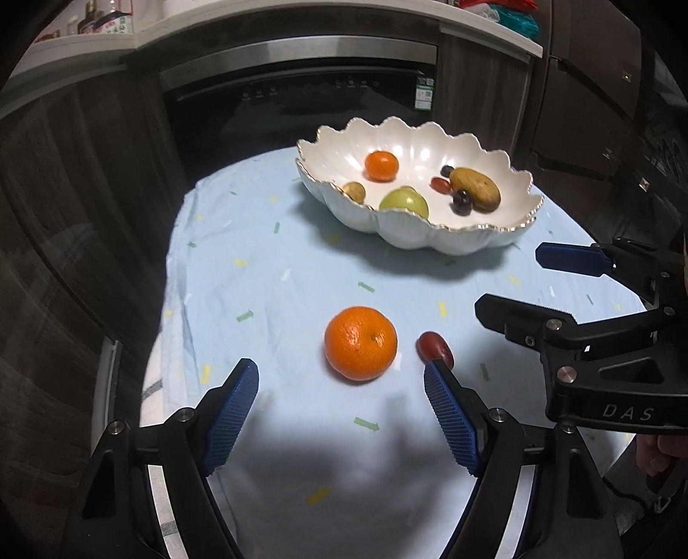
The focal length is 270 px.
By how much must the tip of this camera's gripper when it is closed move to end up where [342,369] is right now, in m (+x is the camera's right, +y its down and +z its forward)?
(0.001, 0.010, 0.020)

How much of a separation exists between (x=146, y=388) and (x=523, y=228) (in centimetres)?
33.9

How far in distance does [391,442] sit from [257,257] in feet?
0.633

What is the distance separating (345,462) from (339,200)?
184 mm

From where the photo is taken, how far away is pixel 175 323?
0.189 metres

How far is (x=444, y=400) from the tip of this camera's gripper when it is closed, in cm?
5.7

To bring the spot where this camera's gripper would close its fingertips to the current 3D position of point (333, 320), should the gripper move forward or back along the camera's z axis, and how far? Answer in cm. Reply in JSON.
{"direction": "forward", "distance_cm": 2.9}

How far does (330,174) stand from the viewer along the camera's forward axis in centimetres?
30.3

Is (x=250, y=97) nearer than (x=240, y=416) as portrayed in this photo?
No

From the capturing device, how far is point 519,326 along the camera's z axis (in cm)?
9.1

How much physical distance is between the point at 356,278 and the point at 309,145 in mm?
178

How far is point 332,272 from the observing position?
22.9 cm

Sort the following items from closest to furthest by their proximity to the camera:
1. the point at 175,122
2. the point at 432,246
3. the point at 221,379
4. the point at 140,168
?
the point at 221,379 < the point at 432,246 < the point at 140,168 < the point at 175,122

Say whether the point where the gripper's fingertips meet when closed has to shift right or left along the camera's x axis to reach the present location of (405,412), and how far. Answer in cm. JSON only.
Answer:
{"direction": "right", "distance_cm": 4.1}

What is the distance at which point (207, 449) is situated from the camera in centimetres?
6.0

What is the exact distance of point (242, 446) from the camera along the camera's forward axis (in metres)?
0.136

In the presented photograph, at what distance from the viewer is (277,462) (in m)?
0.132

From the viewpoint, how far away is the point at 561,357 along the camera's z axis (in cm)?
6.5

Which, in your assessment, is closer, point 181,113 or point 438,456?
point 438,456

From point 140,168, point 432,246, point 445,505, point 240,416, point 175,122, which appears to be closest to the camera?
point 240,416

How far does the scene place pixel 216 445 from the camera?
67mm

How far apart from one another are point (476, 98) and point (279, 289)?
67.7 centimetres

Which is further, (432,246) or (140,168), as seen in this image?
(140,168)

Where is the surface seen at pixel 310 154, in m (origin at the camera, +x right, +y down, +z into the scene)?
(-0.035, -0.160, 0.275)

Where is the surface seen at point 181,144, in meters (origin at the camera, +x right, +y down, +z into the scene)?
(-0.336, -0.314, 0.418)

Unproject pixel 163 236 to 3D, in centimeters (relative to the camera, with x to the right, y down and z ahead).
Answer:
(-36.0, -11.4, 44.0)

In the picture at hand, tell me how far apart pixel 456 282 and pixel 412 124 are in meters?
0.493
